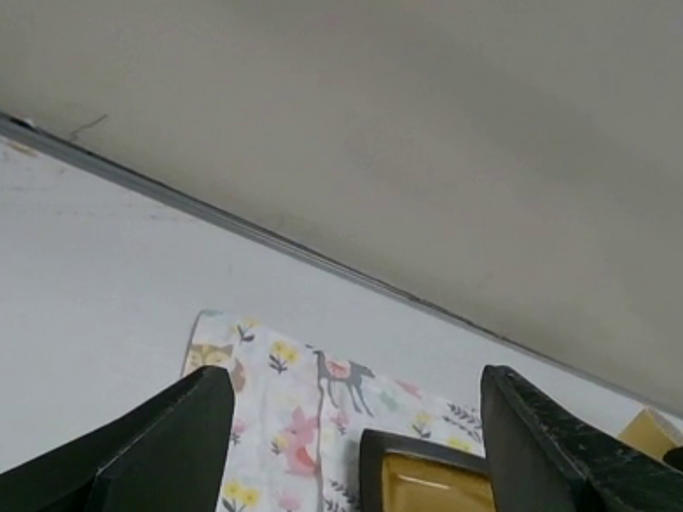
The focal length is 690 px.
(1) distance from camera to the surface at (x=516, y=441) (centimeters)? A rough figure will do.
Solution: 11 cm
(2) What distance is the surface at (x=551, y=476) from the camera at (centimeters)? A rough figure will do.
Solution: 9 cm
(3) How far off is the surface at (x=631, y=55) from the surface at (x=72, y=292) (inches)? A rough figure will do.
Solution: 23 in
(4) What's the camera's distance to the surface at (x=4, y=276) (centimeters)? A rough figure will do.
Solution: 58 cm
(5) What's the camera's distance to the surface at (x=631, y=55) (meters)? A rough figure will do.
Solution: 0.70 m
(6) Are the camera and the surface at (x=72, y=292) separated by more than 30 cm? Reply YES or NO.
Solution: YES
